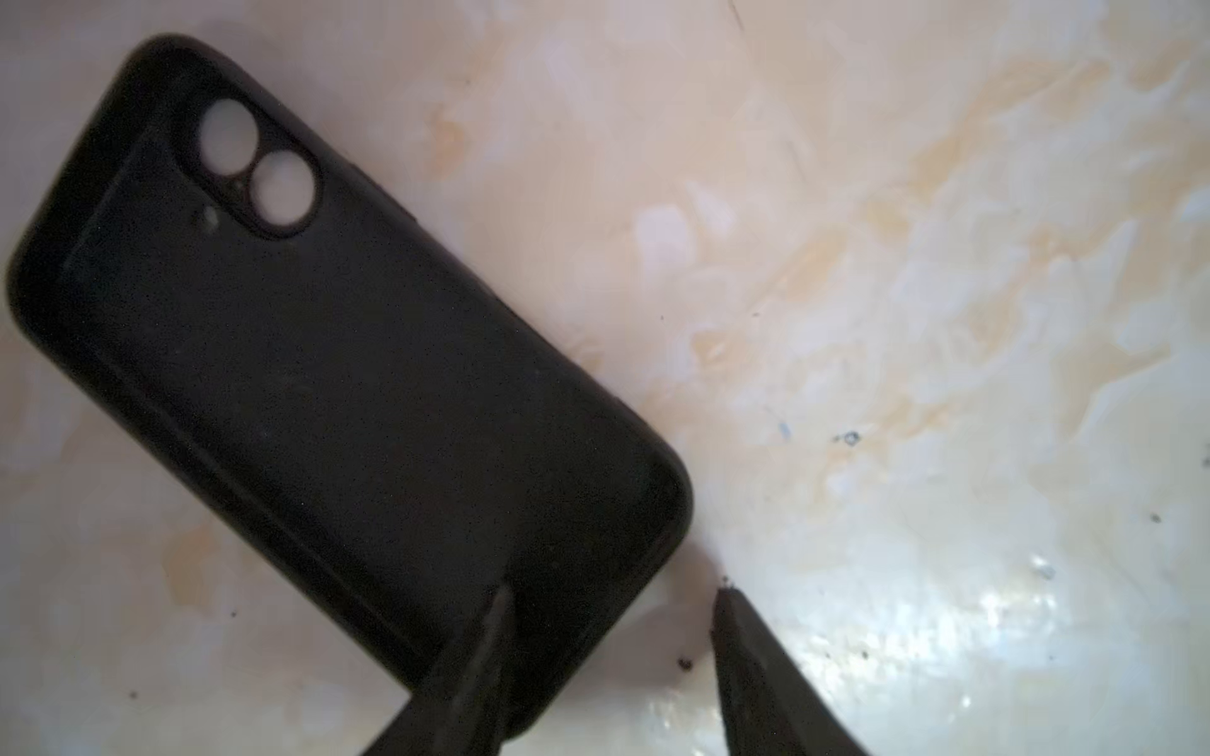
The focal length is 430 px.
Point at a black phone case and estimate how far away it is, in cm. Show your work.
Pixel: (308, 360)
Endpoints: (219, 515), (450, 255)
Size in pixels = √((450 − 219)² + (515 − 255)²) = 348 px
Actual size ≈ 7.6 cm
Depth = focal length × actual size / size in pixels = 430 × 7.6 / 348 = 9.4 cm
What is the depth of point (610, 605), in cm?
9.7
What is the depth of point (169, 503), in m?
0.104
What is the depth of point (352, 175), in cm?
9.6
